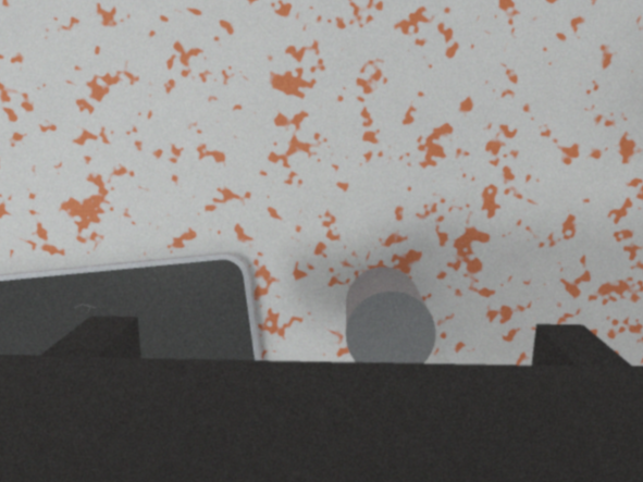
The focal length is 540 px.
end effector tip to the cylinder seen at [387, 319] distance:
2.4 inches.
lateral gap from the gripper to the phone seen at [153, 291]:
Left: 3.3 inches.
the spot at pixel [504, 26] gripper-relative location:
Right: 2.8 inches, up: 3.9 inches, forward: 4.3 inches.
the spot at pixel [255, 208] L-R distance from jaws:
Left: 1.5 inches.
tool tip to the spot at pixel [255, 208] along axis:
4.2 inches.
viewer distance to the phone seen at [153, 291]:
9.6 inches.
